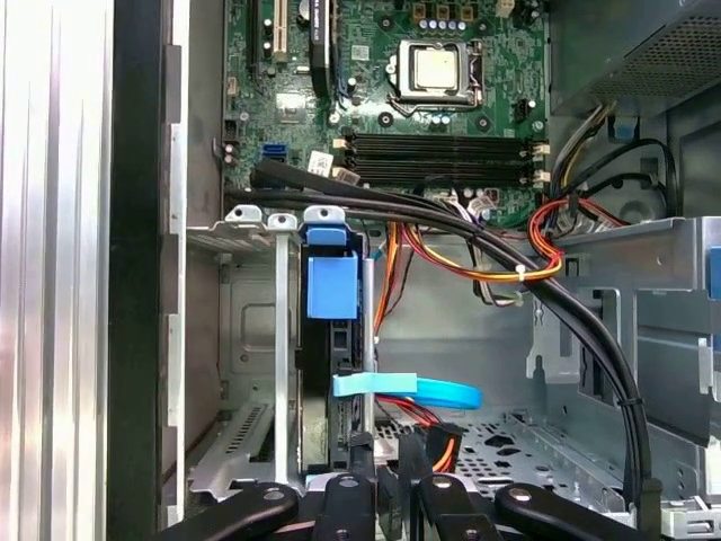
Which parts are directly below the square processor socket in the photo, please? The black memory slots
Checking: how far is the caged disk @ (329, 372) from my camera right now (centimetres)? Roughly is fine. Digits only. 19
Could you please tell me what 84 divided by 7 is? 84 divided by 7 is 12.
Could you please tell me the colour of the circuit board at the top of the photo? Green
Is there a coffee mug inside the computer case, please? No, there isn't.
How far from the camera would you say point (199, 187) is (centimetres)? Roughly is fine. Digits only. 27
